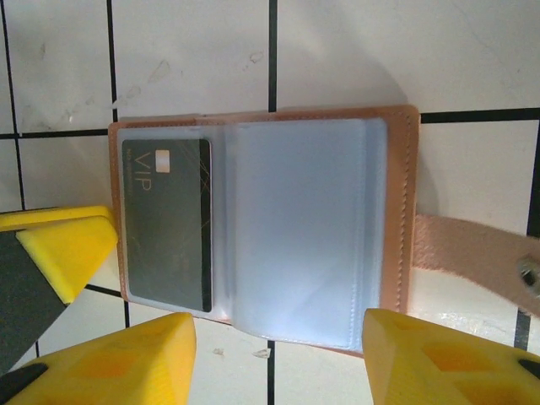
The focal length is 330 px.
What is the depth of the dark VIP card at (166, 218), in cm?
17.2
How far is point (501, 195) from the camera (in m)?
0.117
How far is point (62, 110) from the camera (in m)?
0.210
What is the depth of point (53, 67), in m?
0.208
